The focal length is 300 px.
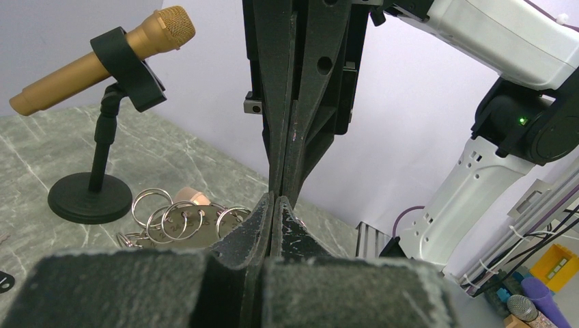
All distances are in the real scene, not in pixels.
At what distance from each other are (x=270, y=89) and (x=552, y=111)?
31.5 centimetres

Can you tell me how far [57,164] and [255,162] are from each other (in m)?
0.437

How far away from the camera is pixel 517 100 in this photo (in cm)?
33.3

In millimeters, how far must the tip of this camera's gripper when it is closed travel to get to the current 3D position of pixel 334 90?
82

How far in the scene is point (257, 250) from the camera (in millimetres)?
80

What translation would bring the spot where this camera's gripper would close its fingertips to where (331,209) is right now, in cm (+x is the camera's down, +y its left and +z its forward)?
(9.9, -12.1, 64.3)

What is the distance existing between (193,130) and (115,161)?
290mm

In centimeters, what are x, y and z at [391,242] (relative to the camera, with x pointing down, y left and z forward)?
(12.2, -16.3, 46.7)

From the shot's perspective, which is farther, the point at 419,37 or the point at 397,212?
the point at 397,212

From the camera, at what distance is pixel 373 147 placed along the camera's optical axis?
706 millimetres

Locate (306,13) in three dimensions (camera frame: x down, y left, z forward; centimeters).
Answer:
(-8.0, -0.9, 15.4)

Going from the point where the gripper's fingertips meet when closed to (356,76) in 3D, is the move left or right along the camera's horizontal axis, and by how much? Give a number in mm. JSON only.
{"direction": "right", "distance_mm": 49}

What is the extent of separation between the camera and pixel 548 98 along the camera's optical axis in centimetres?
31.9

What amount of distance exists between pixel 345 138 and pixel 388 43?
0.228 metres

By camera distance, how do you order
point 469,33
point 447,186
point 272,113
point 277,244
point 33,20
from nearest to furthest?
point 277,244 → point 272,113 → point 469,33 → point 447,186 → point 33,20

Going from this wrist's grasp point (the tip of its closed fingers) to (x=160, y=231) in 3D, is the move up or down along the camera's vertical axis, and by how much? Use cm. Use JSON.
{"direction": "down", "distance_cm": 7.2}

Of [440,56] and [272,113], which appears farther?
[440,56]

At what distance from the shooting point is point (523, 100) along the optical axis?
329mm

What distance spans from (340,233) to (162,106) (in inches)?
23.58

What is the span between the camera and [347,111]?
200 mm

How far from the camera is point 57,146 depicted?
0.526m

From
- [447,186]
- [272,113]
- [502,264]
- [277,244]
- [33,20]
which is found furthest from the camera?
[502,264]

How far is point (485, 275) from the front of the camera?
69.8cm

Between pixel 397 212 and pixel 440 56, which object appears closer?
pixel 440 56

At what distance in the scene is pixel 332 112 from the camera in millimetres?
189

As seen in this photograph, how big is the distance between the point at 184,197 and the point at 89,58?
9.66 inches

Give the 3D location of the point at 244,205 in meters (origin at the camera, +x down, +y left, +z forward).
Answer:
(0.084, 0.093, 0.625)
